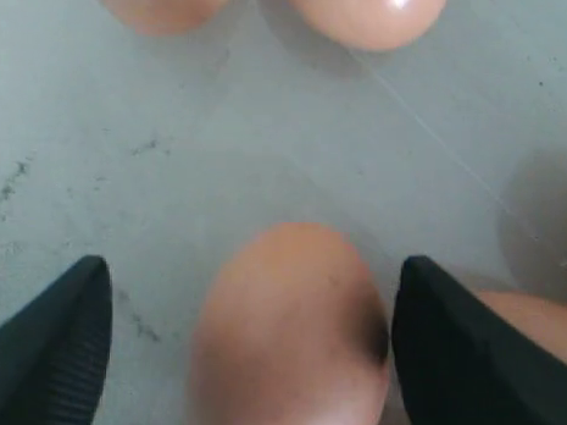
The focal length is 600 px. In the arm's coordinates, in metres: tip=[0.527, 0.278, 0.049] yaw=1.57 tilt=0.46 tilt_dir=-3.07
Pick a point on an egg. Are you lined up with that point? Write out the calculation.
Egg: at (293, 336)
Where the gripper would land: (257, 297)
Gap right in the picture: about 0.007 m
Gap up in the picture: about -0.005 m
Picture right, in the arm's axes = (cos(yaw), sin(yaw)) = (cos(1.57), sin(1.57)) = (0.001, 1.000)
Picture up, in the arm's axes = (-sin(yaw), cos(yaw)) = (-1.000, 0.001)
Move = gap right * picture right + gap up * picture up = 0.007 * (0.001, 1.000) + (-0.005) * (-1.000, 0.001) = (0.005, 0.007) m
New position = tip + move = (0.527, 0.278) + (0.005, 0.007) = (0.532, 0.285) m
Distance to move = sqrt(0.005^2 + 0.007^2) = 0.009 m
Lined up (within 0.02 m)? 0.009 < 0.02, so yes
